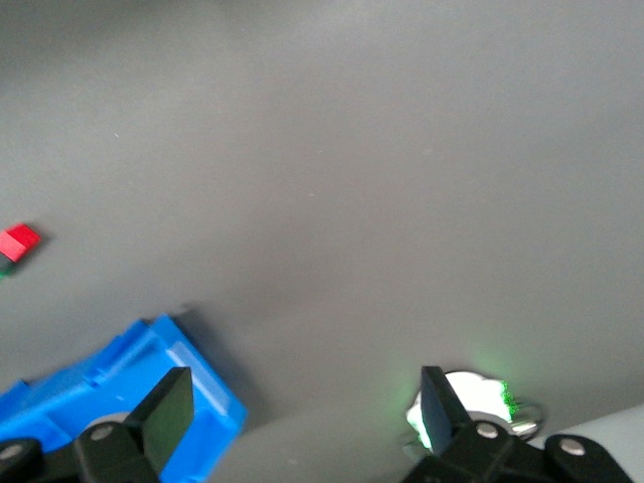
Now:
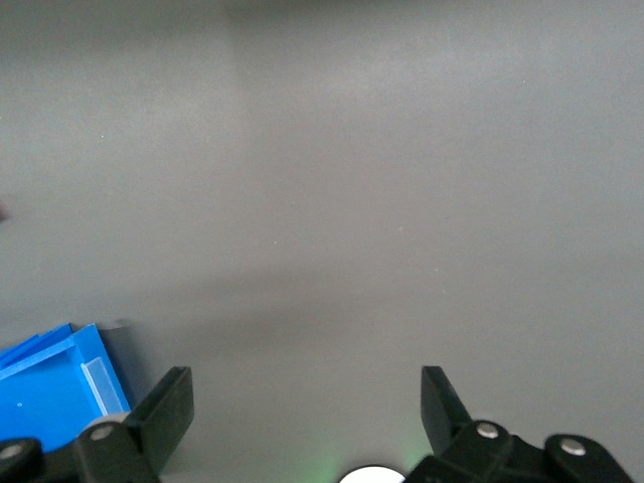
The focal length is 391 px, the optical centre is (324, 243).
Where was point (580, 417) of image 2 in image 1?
[628, 283]
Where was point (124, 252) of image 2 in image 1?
[170, 241]
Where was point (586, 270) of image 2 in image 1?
[618, 144]
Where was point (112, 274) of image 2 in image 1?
[165, 264]
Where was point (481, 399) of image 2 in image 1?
[534, 291]
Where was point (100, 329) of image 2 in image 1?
[171, 316]
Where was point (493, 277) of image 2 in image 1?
[527, 174]
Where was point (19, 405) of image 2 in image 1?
[120, 398]
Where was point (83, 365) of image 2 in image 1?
[167, 351]
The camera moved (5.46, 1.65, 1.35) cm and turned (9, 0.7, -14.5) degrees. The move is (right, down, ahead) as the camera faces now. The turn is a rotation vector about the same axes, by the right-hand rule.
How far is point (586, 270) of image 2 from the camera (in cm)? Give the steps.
Match in image 1: (618, 144)
Lens distortion: small
Corrected for the turn = (618, 144) rotated by (-9, -0.7, 14.5) degrees = (615, 281)
Disparity in x = 615 - 586 = 29 px
Pixels from centre = 615 - 324 = 291 px
Depth = (focal length * move right - pixels from centre * move ahead) / disparity = (391 * 5.46 - 291 * 1.35) / 29 = (2134.86 - 392.85) / 29 = 1742.01 / 29 = 60.1 cm
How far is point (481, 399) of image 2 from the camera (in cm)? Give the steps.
Match in image 1: (534, 291)
Lens distortion: small
Corrected for the turn = (534, 291) rotated by (-9, -0.7, 14.5) degrees = (510, 407)
Disparity in x = 510 - 481 = 29 px
Pixels from centre = 510 - 324 = 186 px
Depth = (focal length * move right - pixels from centre * move ahead) / disparity = (391 * 5.46 - 186 * 1.35) / 29 = (2134.86 - 251.1) / 29 = 1883.76 / 29 = 65.0 cm
